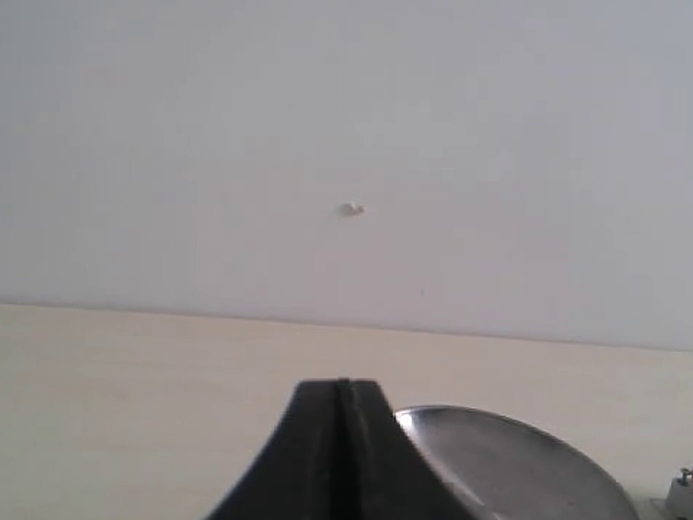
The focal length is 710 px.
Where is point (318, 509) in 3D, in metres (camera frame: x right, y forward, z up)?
(-0.003, 0.079, -0.027)

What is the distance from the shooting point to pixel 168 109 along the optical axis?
62.0 centimetres

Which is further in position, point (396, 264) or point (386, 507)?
point (396, 264)

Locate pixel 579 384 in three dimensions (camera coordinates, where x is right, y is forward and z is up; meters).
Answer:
(0.223, 0.695, -0.119)

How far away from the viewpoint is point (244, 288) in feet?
2.30

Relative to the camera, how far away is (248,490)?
82mm

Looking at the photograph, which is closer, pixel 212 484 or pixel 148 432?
pixel 212 484

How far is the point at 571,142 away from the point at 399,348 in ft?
0.85

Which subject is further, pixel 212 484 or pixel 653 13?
pixel 653 13

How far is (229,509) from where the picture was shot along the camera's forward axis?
3.09 inches

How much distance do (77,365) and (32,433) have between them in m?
0.10

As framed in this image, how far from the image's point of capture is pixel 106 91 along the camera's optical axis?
0.61m

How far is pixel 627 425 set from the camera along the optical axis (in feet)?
2.09

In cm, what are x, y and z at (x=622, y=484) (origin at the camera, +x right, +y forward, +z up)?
(20.8, 55.0, -16.9)

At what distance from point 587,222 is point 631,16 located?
19.9cm

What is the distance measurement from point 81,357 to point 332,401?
538 mm

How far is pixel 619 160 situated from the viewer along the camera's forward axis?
70.7 centimetres

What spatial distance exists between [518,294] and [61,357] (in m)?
0.45

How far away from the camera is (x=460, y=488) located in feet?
1.67

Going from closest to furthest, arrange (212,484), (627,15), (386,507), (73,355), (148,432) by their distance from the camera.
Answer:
(386,507) → (212,484) → (148,432) → (73,355) → (627,15)

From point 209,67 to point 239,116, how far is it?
0.162ft

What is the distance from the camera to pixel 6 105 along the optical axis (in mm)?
598

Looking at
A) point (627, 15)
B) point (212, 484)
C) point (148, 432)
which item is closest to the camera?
point (212, 484)
